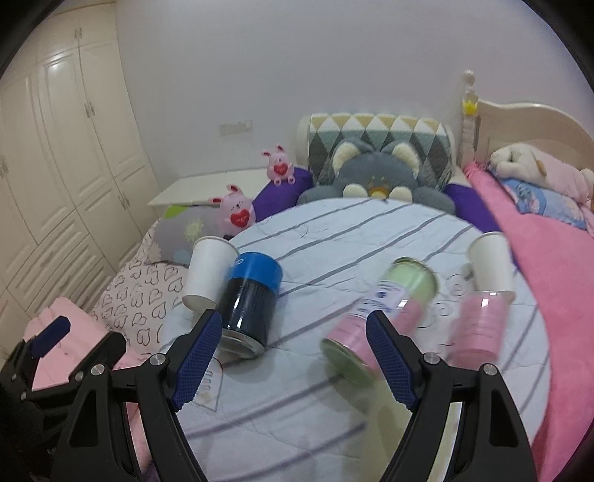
Give me the range from the camera to the spot at (104, 209). Use cm. Answer: I'd say 125.9 centimetres.
I'd like to know which is nearer the camera: the grey-striped white cloth at pixel (334, 230) or the spot at (429, 79). Answer: Should be the grey-striped white cloth at pixel (334, 230).
Give me the range from the camera to the spot at (197, 367). Use cm. Answer: That's 8.4 centimetres.
closer to camera: the spot at (142, 172) or the spot at (298, 80)? Answer: The spot at (298, 80) is in front.
Give the depth of the spot at (206, 234) relative to the camera. Use cm. Answer: It's 100.6 centimetres away.
Depth to the spot at (400, 433), please. Use cm. Answer: I'd estimate 14.5 centimetres.
What's the 3D distance the spot at (197, 367) to the grey-striped white cloth at pixel (334, 230)? Use cm. Answer: approx 33.6 centimetres
